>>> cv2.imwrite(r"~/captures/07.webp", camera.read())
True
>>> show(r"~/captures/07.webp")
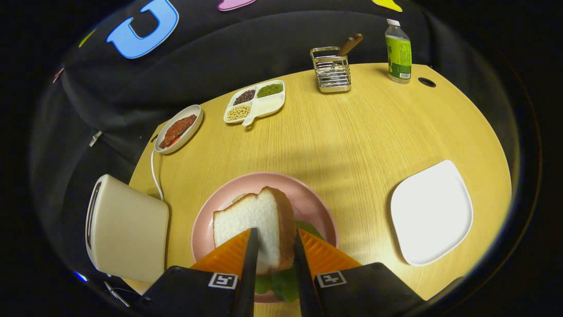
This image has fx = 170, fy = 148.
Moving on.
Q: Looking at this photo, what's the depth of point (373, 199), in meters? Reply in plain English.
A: Approximately 0.195 m.
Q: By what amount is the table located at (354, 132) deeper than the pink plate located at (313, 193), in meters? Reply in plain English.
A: Around 0.074 m deeper.
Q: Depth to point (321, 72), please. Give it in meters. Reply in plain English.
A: That's 0.319 m.
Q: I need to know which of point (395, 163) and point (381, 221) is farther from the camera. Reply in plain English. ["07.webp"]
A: Point (395, 163) is the farther one.
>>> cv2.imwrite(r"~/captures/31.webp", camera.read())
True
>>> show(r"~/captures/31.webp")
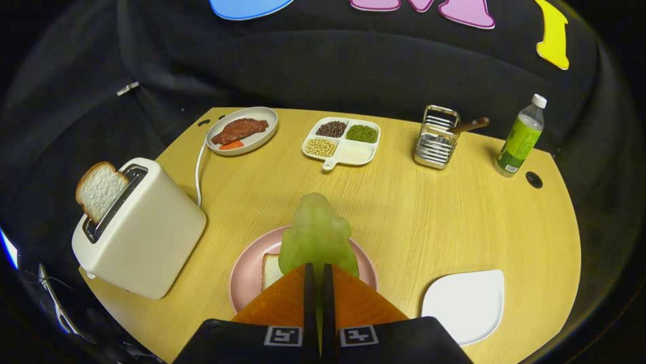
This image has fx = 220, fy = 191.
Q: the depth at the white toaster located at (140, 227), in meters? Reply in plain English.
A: The camera is 0.228 m from the white toaster located at (140, 227).
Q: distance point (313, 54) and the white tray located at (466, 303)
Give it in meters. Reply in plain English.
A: I get 0.718 m.
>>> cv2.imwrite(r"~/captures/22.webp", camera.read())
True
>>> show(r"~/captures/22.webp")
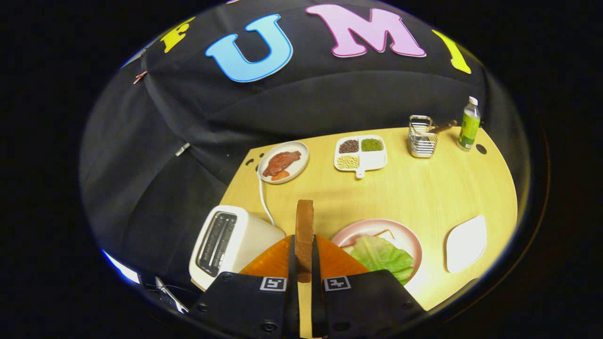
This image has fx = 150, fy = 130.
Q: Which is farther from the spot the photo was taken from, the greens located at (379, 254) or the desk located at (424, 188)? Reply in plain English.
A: It's the desk.
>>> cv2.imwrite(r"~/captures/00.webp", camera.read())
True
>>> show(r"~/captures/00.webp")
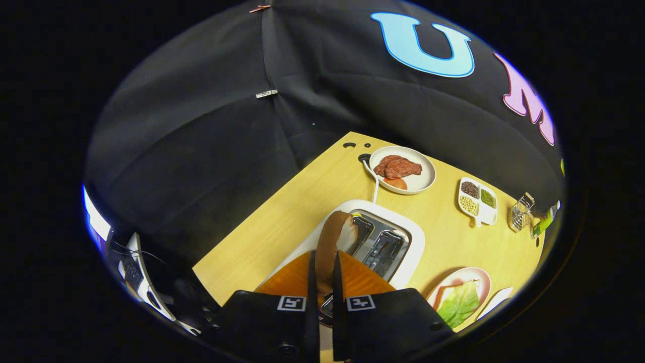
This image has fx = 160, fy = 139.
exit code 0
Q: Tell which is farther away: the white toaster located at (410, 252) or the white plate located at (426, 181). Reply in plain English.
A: I'd go with the white plate.
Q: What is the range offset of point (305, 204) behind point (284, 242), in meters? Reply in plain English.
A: About 0.077 m further away.
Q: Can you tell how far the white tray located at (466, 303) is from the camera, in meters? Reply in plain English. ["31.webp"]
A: 0.223 m, roughly.
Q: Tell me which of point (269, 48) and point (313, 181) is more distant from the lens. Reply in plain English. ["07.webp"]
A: Point (269, 48), it's more distant.
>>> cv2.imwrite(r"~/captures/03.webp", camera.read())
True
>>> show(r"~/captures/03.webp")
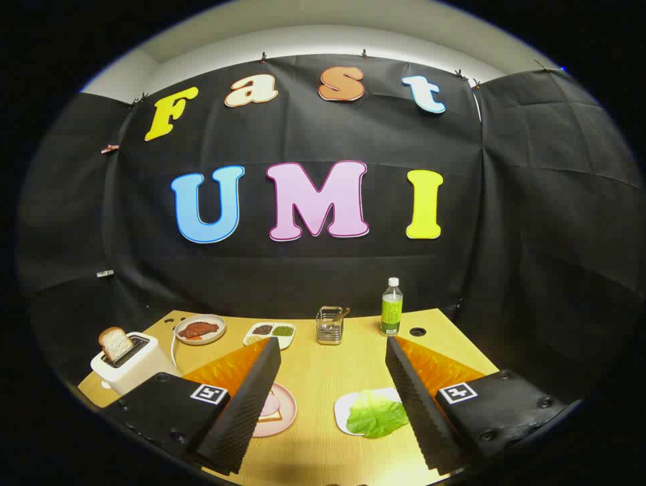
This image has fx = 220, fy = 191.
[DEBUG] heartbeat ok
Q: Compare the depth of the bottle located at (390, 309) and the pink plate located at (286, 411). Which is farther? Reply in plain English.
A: The bottle, it's more distant.
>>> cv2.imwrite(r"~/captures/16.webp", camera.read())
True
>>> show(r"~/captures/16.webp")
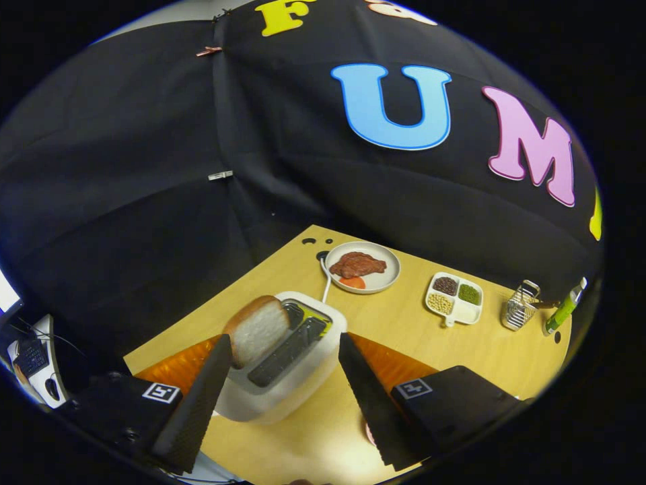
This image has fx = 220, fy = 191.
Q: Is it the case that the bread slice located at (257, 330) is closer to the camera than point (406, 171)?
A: Yes.
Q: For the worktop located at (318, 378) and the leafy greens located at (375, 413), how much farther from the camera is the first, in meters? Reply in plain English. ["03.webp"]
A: It's 0.152 m deeper.
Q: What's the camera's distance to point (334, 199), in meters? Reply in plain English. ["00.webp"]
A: Roughly 0.432 m from the viewpoint.
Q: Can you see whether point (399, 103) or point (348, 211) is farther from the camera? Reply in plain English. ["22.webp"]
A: Point (399, 103), by depth.
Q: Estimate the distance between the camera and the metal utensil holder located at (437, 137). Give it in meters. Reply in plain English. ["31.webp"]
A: 0.386 m from the camera.
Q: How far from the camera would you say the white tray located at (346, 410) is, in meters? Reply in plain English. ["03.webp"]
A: About 0.329 m from the camera.
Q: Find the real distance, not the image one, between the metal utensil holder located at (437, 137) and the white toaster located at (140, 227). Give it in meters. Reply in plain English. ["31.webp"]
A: approx 0.527 m
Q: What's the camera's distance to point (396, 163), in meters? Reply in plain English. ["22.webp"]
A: 0.413 m.
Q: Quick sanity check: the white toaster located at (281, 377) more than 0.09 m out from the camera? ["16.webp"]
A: Yes.
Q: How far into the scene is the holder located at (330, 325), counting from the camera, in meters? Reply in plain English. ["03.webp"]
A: It's about 0.622 m away.
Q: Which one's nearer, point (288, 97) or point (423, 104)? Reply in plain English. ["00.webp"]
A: Point (423, 104).
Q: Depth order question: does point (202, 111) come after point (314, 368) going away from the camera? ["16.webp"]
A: Yes.
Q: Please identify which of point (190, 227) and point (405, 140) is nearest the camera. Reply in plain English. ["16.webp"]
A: Point (405, 140) sits closer.
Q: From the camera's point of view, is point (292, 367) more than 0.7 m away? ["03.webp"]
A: No.
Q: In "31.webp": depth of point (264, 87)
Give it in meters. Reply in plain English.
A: Close to 0.664 m.
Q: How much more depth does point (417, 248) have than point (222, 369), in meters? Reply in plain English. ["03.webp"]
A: It's 0.750 m deeper.
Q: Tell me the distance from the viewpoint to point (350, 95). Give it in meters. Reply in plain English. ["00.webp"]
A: That's 0.575 m.
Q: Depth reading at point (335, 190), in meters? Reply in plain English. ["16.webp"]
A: Roughly 0.763 m.
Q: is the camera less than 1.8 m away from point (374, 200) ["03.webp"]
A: Yes.
